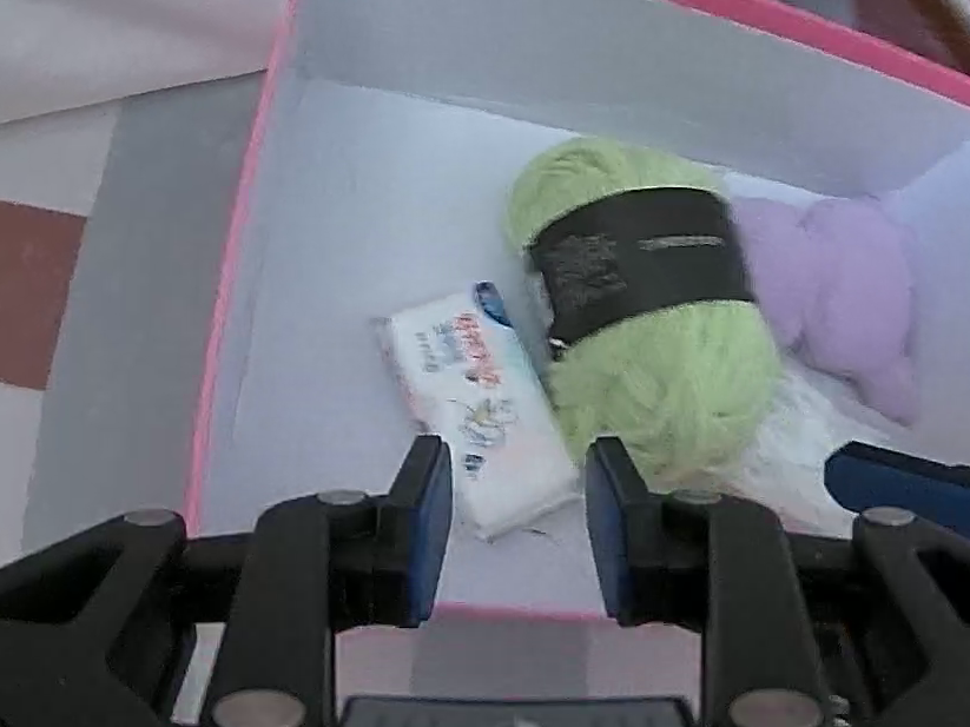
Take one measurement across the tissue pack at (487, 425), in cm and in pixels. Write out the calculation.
Physical span ~ 8.5 cm
Opposite edges: (431, 301), (534, 527)
Apparent span = sqrt((534 - 431)**2 + (527 - 301)**2) = 248 px
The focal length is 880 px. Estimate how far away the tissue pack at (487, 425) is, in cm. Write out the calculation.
Depth = focal length * physical span / apparent span = 880 * 8.5 / 248 = 30.2 cm
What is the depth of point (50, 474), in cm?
25.8
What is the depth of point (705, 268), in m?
0.278
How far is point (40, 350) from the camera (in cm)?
27.5
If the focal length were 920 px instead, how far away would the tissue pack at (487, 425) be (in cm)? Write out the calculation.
Depth = focal length * physical span / apparent span = 920 * 8.5 / 248 = 31.5 cm
